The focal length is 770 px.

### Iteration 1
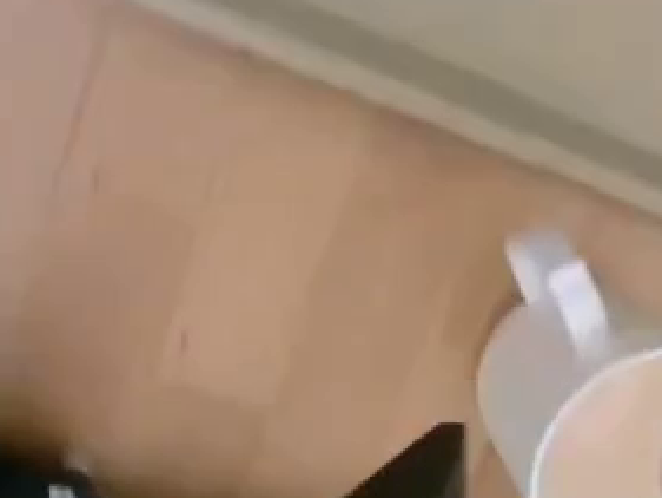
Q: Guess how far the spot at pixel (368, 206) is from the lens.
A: around 290mm
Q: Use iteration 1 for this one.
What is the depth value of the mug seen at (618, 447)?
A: around 304mm

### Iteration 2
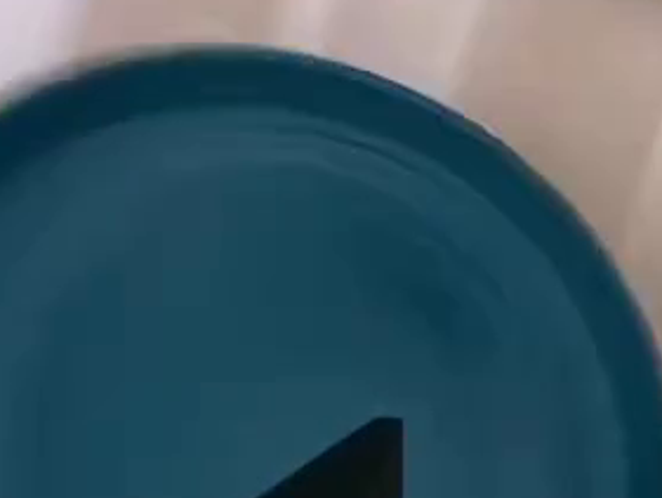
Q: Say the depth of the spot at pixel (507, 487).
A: around 173mm
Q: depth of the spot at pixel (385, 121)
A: around 168mm

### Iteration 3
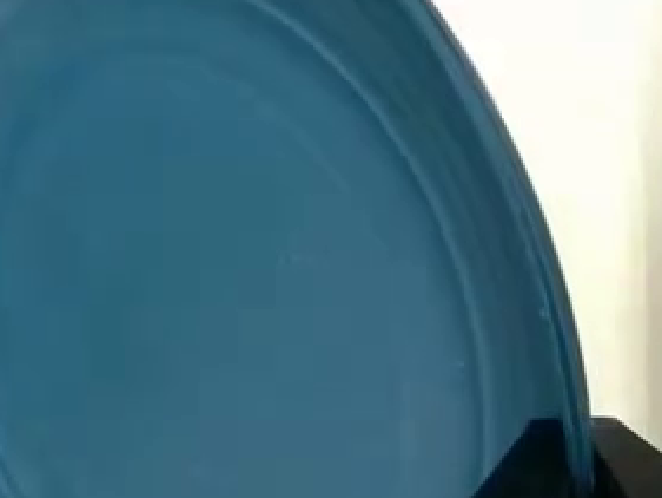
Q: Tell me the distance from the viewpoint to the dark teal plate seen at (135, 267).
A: around 143mm
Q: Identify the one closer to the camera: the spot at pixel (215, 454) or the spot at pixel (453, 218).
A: the spot at pixel (453, 218)
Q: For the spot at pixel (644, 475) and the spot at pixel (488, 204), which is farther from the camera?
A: the spot at pixel (488, 204)
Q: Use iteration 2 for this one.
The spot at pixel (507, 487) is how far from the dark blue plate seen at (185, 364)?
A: around 81mm
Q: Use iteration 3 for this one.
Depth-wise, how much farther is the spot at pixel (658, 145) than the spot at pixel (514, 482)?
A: around 191mm
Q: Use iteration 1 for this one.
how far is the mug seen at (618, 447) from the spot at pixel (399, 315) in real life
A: around 110mm
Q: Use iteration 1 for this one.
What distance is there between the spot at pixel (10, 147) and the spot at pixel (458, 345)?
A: around 174mm
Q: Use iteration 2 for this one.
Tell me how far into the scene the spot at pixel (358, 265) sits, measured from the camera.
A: around 176mm
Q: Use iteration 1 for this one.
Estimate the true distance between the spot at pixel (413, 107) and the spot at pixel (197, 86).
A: around 73mm
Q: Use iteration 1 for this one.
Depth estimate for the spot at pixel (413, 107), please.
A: around 266mm
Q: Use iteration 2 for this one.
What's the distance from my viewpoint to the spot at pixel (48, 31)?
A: around 195mm
